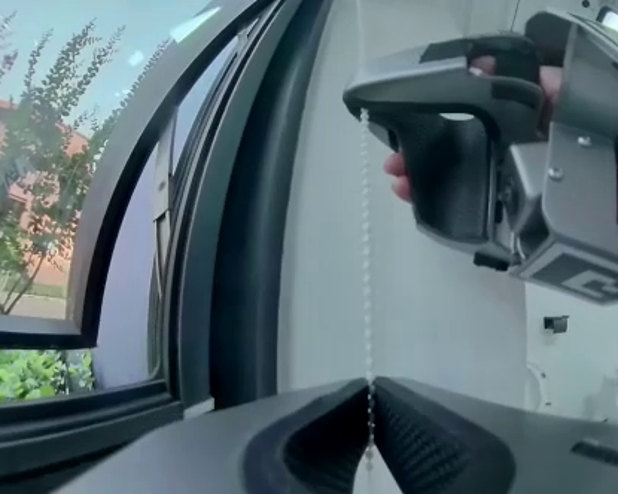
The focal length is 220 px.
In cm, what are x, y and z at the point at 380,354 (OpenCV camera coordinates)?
(5.8, 9.3, 17.1)

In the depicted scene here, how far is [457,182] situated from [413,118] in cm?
5.2

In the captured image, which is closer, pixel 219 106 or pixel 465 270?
pixel 465 270

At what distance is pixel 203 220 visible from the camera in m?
0.189

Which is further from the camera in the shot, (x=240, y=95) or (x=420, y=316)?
(x=240, y=95)

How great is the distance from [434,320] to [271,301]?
147 millimetres

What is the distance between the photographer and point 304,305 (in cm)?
21.1

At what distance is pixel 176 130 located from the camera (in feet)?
0.965

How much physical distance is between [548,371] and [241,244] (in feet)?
6.781

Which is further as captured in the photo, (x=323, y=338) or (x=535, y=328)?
(x=535, y=328)

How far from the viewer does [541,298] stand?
42.95 inches

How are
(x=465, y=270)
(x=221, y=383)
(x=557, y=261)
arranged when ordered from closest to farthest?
(x=557, y=261) < (x=465, y=270) < (x=221, y=383)

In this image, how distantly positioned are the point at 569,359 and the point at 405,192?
7.081 feet

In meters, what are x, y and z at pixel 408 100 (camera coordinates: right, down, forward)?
(0.053, -0.088, 0.112)

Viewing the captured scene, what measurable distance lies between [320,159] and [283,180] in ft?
0.160

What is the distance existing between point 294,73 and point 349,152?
0.470ft

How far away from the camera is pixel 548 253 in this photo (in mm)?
59

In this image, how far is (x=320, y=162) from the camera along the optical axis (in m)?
0.247

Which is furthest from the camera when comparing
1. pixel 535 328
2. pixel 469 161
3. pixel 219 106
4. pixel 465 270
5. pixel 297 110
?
pixel 535 328

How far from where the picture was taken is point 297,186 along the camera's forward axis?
0.819ft

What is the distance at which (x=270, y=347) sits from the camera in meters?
0.198

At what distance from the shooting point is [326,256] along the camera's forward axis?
0.705 feet

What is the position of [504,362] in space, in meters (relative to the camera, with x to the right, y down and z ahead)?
(0.156, 0.095, 0.124)
